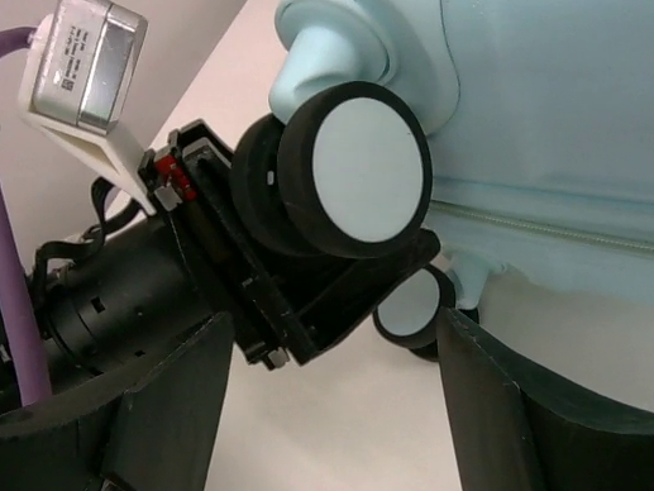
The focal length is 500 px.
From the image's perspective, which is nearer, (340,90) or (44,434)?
(44,434)

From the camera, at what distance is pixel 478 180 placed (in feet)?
0.684

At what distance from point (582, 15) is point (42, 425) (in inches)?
6.23

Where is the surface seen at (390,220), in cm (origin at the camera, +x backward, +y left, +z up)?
(-17.0, -2.2, 0.9)

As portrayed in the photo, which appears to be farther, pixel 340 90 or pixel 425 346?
pixel 425 346

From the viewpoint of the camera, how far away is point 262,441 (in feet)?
1.194

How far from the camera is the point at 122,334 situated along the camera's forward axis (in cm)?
21.0

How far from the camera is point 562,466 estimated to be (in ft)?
0.196

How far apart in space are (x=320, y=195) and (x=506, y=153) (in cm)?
7.9

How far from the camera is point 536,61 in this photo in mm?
153

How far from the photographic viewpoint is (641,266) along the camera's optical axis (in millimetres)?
187

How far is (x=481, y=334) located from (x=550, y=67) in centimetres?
9.1

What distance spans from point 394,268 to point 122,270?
0.118 m

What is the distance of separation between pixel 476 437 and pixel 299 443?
10.54 inches

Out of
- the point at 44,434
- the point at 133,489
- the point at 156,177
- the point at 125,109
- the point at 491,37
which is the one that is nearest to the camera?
the point at 44,434

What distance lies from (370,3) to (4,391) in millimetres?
207

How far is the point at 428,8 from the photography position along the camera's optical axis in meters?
0.160

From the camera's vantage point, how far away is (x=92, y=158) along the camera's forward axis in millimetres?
190

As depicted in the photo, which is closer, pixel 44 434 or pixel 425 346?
pixel 44 434

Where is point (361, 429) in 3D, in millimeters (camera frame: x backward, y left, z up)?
(-325, -23, -122)

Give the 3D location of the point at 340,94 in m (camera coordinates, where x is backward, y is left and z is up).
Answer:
(-0.164, -0.005, 0.050)

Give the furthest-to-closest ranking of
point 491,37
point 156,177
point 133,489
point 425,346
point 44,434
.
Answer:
point 425,346, point 156,177, point 491,37, point 133,489, point 44,434

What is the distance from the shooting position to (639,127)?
150 millimetres
